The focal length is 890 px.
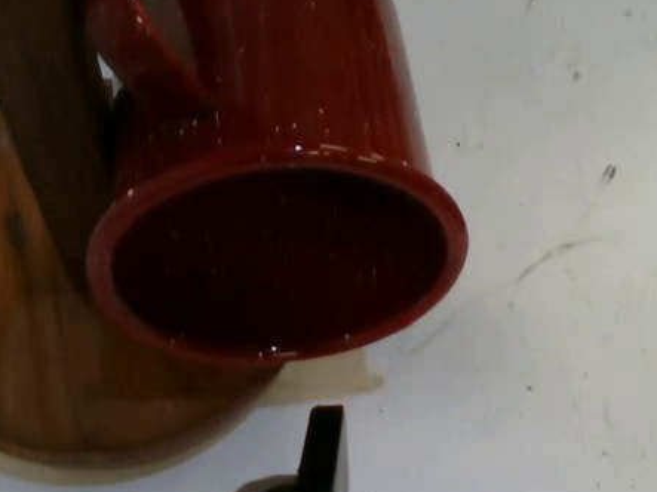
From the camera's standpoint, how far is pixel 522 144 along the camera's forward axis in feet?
1.197

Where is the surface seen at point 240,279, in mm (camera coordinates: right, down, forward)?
(-27, 10, 279)

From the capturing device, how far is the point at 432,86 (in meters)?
0.377

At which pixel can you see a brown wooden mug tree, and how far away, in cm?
[12, 217], 31.8 cm

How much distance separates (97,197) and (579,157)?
0.658 feet

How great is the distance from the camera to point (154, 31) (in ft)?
0.632

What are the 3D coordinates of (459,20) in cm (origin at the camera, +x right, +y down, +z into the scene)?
(5.7, -9.9, 39.4)

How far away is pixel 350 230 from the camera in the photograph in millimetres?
282

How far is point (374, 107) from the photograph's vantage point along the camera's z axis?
0.215 m

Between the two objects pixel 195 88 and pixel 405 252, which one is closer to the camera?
pixel 195 88

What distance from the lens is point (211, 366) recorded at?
29.7 centimetres

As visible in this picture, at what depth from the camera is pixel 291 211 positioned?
0.291 m

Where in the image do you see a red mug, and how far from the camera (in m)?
(275,166), 0.196 m

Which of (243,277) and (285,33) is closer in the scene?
(285,33)

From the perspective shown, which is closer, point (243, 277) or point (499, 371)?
point (243, 277)

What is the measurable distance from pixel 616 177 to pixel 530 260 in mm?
55

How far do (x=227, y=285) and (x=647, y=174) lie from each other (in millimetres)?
186

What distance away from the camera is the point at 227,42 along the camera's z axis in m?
0.220

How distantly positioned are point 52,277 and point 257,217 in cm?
7.5
